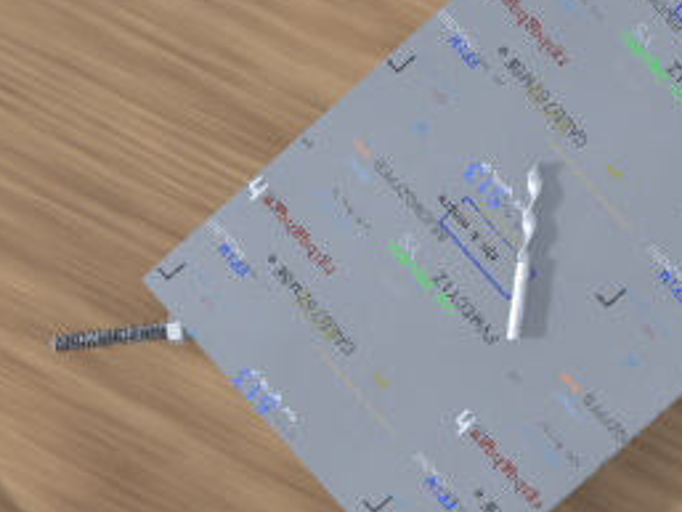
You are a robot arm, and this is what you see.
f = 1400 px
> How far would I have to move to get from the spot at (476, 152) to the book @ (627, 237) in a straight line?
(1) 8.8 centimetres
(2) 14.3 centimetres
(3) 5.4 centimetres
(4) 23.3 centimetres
3
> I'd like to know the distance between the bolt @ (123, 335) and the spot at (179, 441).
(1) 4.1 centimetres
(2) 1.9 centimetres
1
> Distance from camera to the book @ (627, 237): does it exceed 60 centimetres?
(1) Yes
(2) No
2
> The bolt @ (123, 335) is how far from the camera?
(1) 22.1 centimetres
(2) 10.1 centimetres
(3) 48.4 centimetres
3
